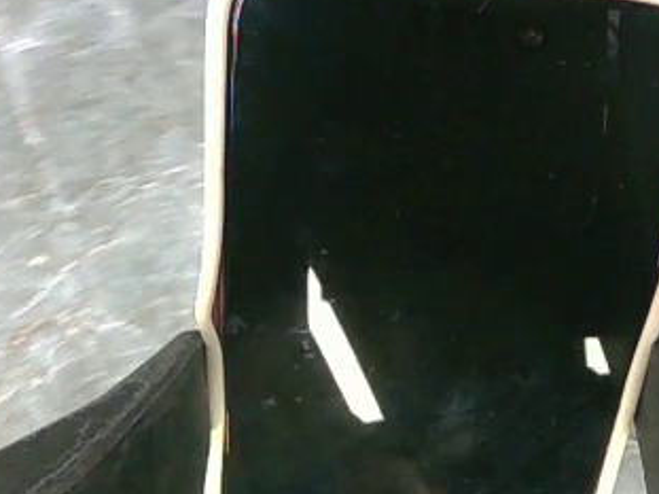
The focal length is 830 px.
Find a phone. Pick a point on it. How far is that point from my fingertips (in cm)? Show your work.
Where the fingertips would meet: pixel (432, 357), depth ~ 14.9 cm
Phone: pixel (424, 359), depth ~ 13.8 cm
Forward = object depth - fingertip depth = 13.8 - 14.9 = -1.1 cm
Right of the fingertips ~ -0.1 cm
Down from the fingertips ~ -0.1 cm
Distance = sqrt(forward**2 + right**2 + down**2) = sqrt((-1.1)**2 + (-0.1)**2 + (-0.1)**2) = 1.1 cm
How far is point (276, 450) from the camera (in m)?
0.147
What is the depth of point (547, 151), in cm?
12.2
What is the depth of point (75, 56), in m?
0.178
